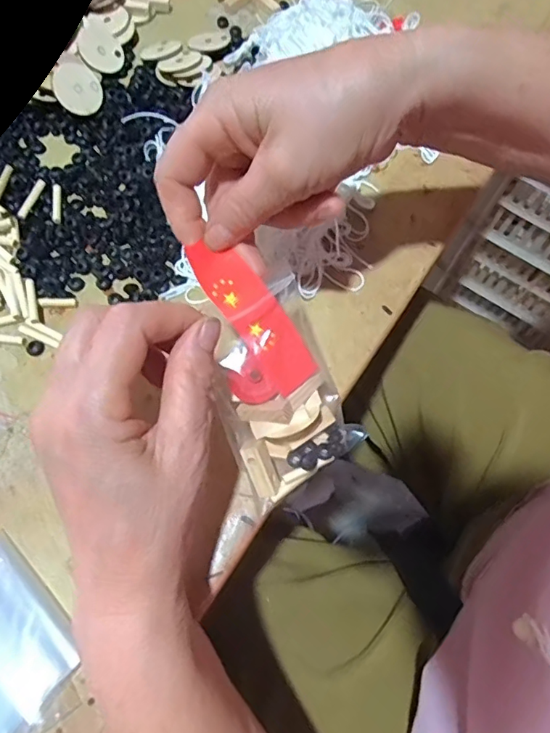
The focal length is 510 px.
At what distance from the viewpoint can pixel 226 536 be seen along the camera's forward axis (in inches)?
10.90

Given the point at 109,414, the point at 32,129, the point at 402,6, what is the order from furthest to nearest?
the point at 402,6, the point at 32,129, the point at 109,414

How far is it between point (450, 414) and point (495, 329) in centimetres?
9.6

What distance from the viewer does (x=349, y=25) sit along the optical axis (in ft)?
1.185

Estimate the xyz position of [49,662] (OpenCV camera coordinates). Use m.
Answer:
(-0.112, 0.147, 0.253)

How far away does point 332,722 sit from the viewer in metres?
0.354

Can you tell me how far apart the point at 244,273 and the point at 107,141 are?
0.190 m

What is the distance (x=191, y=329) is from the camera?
0.227 meters

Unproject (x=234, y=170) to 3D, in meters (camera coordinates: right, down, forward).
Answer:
(-0.020, -0.096, 0.251)

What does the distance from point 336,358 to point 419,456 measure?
0.667 feet

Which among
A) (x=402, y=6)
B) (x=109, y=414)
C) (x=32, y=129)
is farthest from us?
(x=402, y=6)

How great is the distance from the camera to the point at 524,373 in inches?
17.31

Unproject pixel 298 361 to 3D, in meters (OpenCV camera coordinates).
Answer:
(0.012, -0.003, 0.268)

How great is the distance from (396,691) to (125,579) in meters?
0.272

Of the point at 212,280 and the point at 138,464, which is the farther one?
the point at 212,280

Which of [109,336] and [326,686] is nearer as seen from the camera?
[109,336]

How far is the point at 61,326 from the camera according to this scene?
0.329 metres

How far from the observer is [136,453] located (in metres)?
0.203

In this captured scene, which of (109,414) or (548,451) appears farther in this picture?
(548,451)

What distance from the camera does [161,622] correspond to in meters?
0.205

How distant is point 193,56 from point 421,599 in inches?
18.76

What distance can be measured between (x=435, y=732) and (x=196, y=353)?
0.279 meters

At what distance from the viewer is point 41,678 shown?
0.823ft
